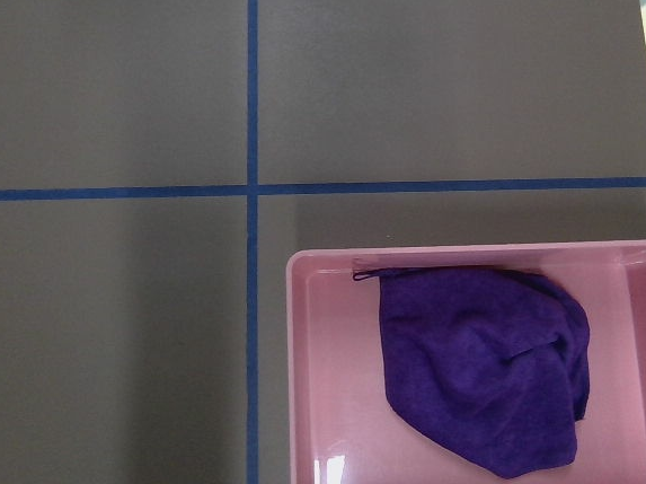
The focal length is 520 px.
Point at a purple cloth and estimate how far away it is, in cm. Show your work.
Location: (486, 345)
Edge pixels: (385, 372), (587, 372)
Size in pixels = 587 − 385 = 202 px
Physical size ≈ 18.3 cm
Depth = focal length × physical size ÷ size in pixels = 520 × 18.3 ÷ 202 = 47.1 cm
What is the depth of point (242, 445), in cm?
45.6
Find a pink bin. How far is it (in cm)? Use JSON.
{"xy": [644, 291], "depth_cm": 47.2}
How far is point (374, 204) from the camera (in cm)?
49.8
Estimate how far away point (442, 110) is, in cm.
51.6
